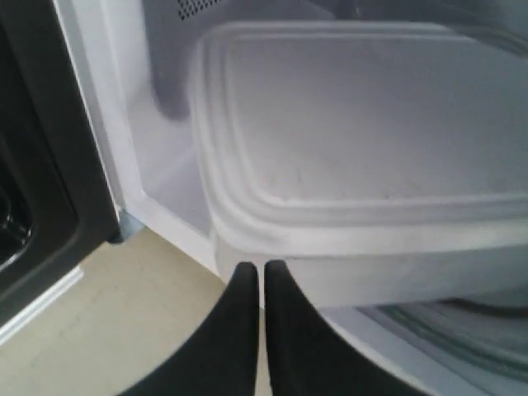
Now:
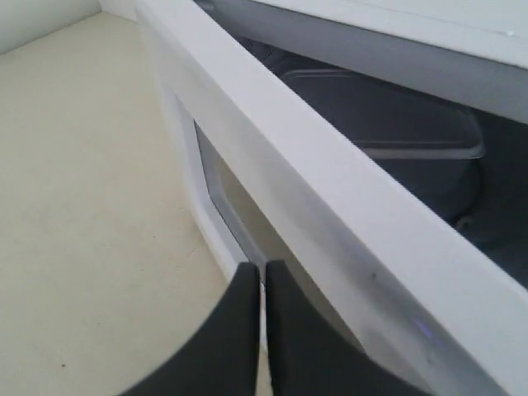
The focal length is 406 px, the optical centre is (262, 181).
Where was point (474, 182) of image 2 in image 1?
out of view
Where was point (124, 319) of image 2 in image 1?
out of view
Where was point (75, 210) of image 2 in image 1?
out of view
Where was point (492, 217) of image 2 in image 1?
out of view
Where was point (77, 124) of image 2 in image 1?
out of view
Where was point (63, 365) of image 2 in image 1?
out of view
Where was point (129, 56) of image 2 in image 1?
out of view
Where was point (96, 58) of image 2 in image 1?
out of view
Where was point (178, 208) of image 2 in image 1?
hidden
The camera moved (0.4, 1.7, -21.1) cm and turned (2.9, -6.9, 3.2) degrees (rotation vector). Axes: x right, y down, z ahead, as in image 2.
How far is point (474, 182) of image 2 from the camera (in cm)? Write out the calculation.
Same point in image 1: out of view, so can't triangulate
Estimated depth ≈ 40.5 cm
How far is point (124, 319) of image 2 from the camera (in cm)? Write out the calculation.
Same point in image 1: out of view, so can't triangulate
Estimated depth ≈ 38.2 cm
